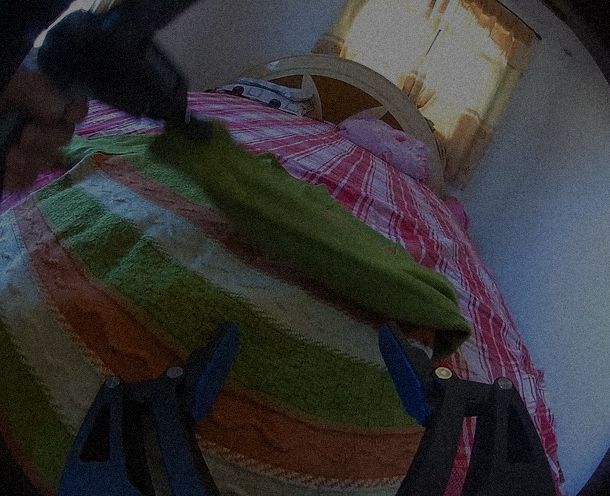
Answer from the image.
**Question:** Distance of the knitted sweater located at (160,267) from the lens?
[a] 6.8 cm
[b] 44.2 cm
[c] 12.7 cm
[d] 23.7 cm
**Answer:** c

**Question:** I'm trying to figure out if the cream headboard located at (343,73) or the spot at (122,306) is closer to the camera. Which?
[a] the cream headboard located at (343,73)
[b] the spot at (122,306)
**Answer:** b

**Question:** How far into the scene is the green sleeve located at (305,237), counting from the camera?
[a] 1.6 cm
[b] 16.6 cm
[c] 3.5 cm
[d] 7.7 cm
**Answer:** b

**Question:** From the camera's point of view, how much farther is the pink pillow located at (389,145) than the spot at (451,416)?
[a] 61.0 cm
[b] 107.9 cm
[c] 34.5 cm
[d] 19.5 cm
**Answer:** b

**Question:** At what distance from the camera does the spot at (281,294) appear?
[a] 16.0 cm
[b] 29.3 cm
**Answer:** a

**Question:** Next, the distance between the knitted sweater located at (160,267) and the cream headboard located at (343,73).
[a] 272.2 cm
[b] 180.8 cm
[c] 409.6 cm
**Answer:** b

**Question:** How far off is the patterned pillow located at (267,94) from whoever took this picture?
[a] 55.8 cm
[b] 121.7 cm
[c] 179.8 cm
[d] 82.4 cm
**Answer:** b

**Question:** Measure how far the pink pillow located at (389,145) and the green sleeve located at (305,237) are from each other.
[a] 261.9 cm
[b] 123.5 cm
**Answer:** b

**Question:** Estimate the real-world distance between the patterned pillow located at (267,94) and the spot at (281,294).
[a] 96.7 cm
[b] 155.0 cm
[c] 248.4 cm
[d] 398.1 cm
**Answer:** b

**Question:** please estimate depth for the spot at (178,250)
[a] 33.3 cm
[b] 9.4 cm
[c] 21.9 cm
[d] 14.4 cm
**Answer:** d

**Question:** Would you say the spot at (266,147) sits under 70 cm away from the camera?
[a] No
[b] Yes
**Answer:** b

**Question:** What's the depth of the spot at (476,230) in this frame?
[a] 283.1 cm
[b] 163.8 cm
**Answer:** b

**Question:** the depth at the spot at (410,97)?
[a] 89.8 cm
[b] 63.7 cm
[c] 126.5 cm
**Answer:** c

